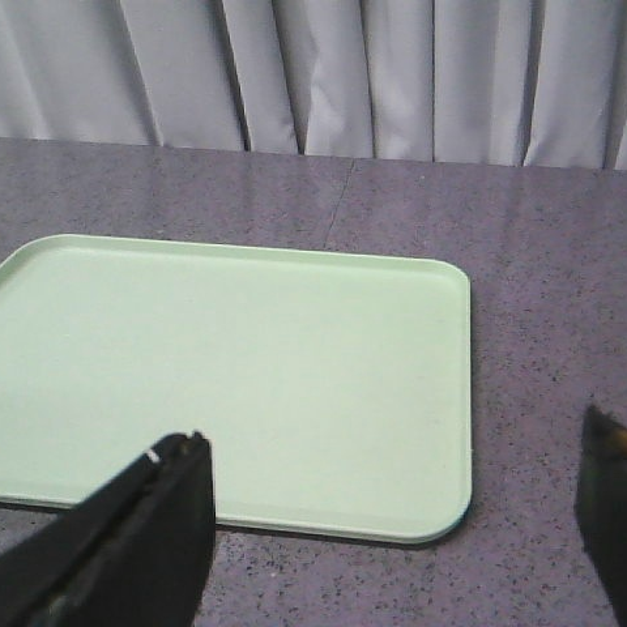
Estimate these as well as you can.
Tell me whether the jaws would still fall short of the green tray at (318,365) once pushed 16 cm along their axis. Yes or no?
yes

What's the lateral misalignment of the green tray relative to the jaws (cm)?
4.7 cm to the left or so.

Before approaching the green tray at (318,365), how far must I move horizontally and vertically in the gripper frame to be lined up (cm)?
You'd move 4.7 cm to the left and 12.7 cm down.

